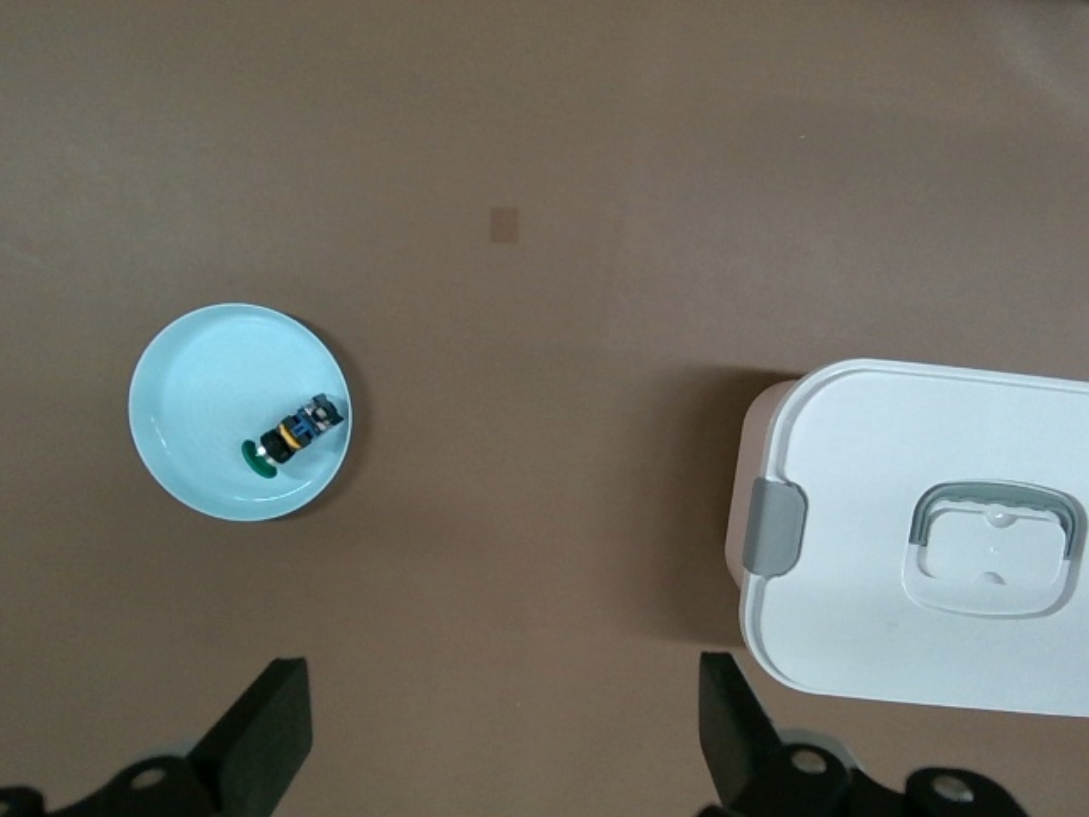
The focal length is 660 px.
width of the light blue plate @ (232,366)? Approximately 18.5 cm.
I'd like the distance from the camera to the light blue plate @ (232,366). 56.0 cm.
